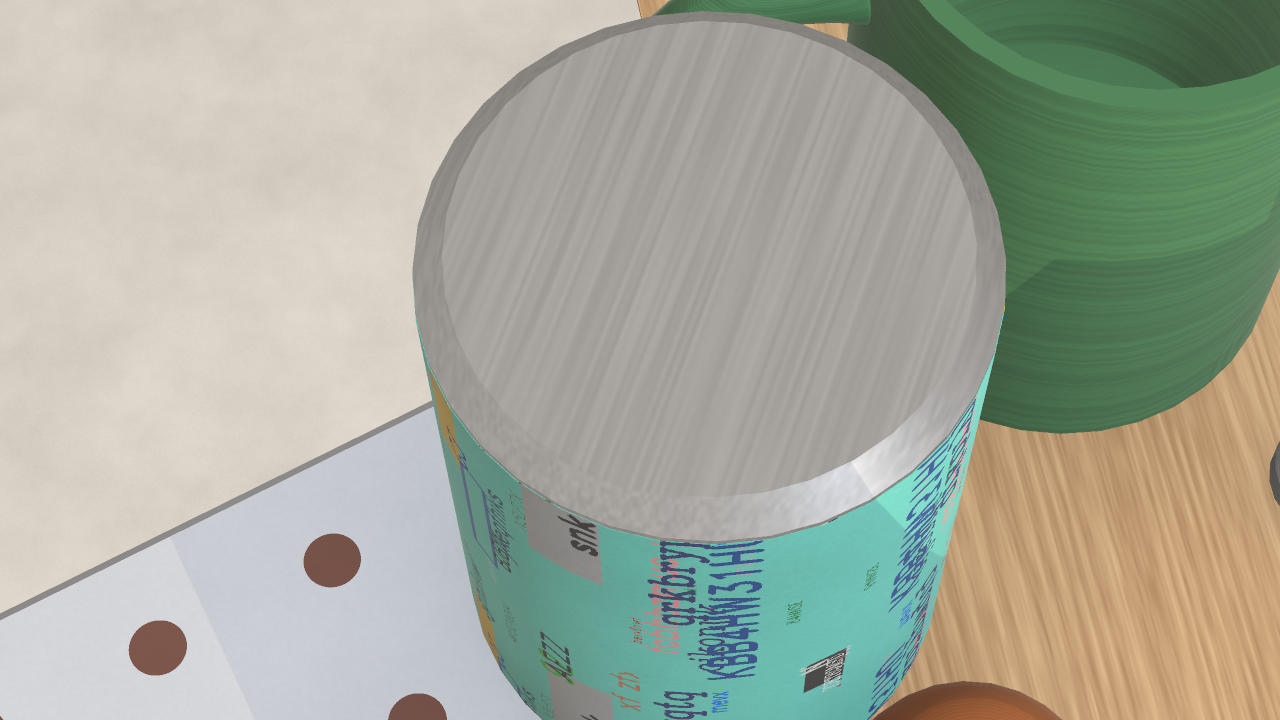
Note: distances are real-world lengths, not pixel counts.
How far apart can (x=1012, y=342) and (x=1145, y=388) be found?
0.093 ft

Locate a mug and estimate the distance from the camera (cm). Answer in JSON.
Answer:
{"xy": [1100, 181], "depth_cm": 36.8}

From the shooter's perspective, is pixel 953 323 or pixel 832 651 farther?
pixel 832 651

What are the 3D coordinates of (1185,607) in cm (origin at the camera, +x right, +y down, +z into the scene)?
(8.6, 3.9, 43.1)

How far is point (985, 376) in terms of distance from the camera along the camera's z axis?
1.096 ft

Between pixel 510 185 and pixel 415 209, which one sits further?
pixel 415 209

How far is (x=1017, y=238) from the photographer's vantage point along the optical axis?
0.39 metres

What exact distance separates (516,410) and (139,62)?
107.3cm

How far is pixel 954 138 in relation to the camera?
345 millimetres

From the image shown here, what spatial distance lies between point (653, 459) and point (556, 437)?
0.01 metres

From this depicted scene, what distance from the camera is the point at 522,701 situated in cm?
42.8

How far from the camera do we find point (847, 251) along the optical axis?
33.6 centimetres

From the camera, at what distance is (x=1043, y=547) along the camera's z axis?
1.431 feet

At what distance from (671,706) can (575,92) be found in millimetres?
91

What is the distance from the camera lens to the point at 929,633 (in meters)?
0.43

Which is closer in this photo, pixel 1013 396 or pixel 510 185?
pixel 510 185

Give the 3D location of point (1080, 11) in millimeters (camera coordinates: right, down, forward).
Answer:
(75, -59, 461)

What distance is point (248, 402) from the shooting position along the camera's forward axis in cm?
128.2
